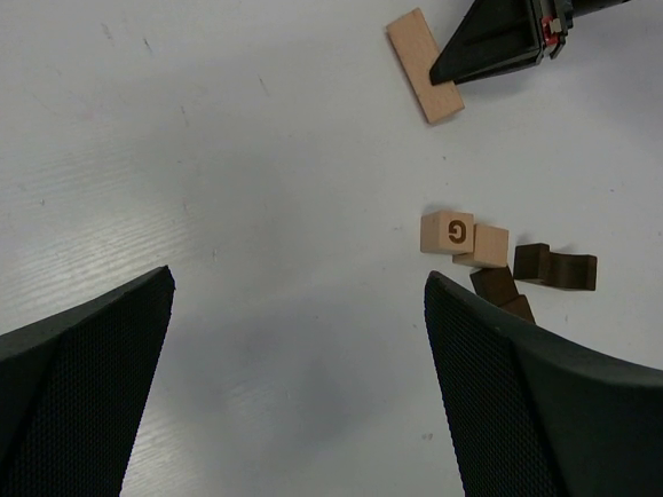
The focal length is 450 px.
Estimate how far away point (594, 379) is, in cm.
6.3
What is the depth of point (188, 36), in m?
0.329
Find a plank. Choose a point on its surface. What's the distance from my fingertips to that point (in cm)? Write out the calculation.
Where the fingertips would meet: at (295, 278), depth ≈ 14.9 cm
Plank: at (425, 65), depth ≈ 36.0 cm
Forward = object depth - fingertip depth = 36.0 - 14.9 = 21.1 cm
Right of the fingertips ≈ 9.6 cm
Down from the fingertips ≈ -14.6 cm
Total distance = √(forward² + right² + down²) = √(21.1² + 9.6² + (-14.6)²) = 27.4 cm
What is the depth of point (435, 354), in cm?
13.4
